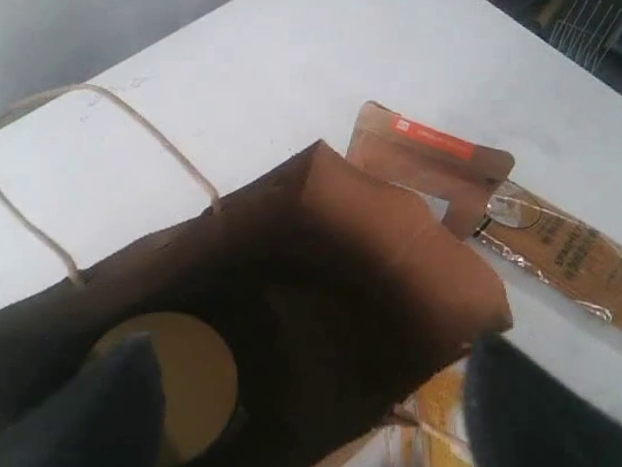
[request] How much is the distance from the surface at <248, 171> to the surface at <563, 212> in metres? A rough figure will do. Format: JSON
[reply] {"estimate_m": 0.33}
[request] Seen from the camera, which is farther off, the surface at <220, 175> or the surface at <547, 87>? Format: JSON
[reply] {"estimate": "surface at <547, 87>"}
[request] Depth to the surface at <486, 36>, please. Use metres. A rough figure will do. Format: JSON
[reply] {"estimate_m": 0.74}
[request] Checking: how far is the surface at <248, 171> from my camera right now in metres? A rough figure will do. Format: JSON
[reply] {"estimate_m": 0.61}
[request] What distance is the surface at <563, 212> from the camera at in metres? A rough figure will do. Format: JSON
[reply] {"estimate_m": 0.59}
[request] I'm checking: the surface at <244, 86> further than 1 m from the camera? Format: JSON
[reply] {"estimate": false}
